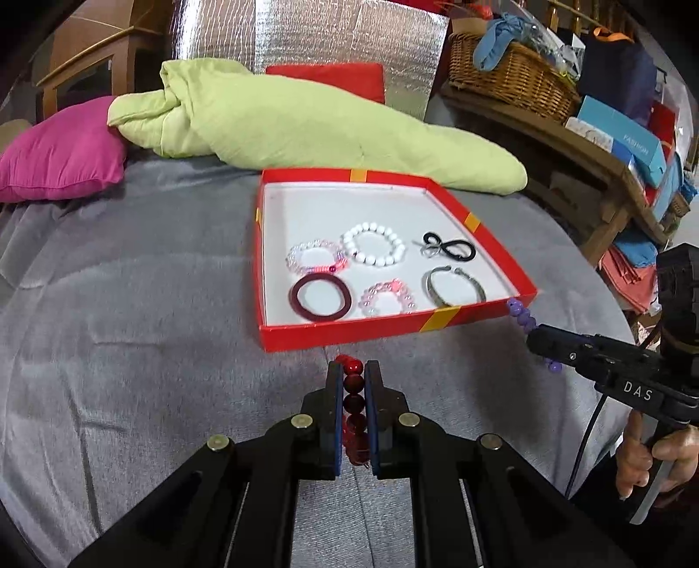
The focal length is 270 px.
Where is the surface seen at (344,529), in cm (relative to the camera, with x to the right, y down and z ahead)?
(-0.3, 13.3, 11.3)

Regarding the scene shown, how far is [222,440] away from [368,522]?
11.4 cm

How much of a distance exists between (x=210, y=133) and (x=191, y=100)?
0.077 metres

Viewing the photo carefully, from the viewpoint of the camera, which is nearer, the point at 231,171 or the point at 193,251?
the point at 193,251

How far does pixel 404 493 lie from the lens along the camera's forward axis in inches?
5.20

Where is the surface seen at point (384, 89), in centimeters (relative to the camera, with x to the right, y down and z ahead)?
(13.1, -78.0, 76.4)

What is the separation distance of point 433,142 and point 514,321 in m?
0.360

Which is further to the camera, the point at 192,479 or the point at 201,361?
the point at 201,361

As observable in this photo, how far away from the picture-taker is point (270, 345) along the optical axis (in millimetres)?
177

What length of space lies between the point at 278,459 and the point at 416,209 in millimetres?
358

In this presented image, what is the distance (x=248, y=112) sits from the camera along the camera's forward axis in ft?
1.021

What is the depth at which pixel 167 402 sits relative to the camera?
141 millimetres

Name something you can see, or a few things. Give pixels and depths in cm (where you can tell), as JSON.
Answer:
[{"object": "red bead bracelet", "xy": [353, 393]}, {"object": "red box", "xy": [341, 334], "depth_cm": 18.6}]

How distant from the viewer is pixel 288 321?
7.78 inches

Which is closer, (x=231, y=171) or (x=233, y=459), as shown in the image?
(x=233, y=459)

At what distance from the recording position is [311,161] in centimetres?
39.0

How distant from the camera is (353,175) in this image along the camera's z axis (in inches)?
14.33

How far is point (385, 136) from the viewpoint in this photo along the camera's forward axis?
0.395 metres
